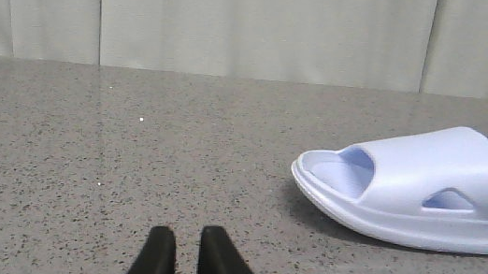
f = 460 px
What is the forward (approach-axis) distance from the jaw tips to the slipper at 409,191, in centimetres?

roughly 14.9 cm

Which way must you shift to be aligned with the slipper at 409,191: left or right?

right

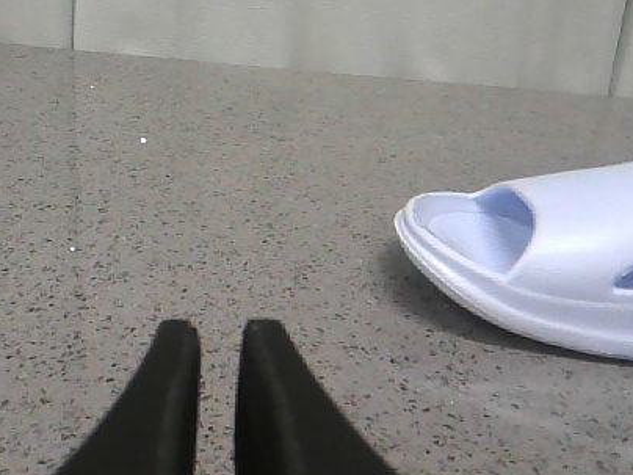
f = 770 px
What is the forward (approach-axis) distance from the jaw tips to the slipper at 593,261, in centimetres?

roughly 14.9 cm

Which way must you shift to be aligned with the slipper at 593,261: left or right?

right

